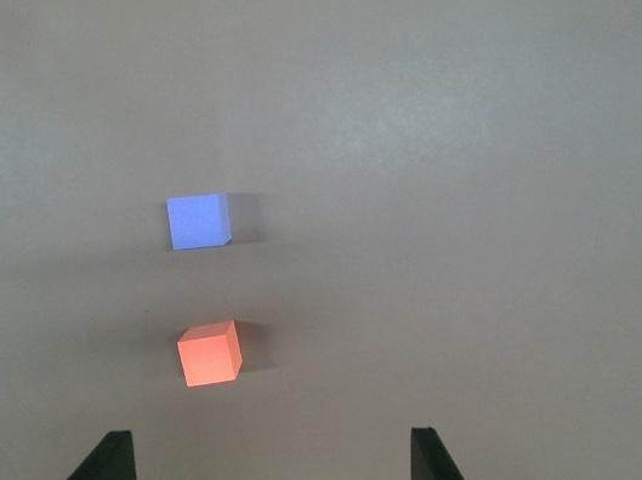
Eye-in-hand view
Question: Going sideways, which direction moves the gripper toward the orange block at <210, 352>: right or left?
Answer: Left

Question: On which side of the gripper's jaws does the blue block at <199, 222> appear in the photo, left or right?
Answer: Left

Question: Tell me if the orange block at <210, 352> is up or down from the blue block at <199, 222> in this photo.
Answer: Down

Question: Is a 10 in forward movement of the gripper going to overshoot the blue block at <199, 222> with the fingertips?
Answer: No

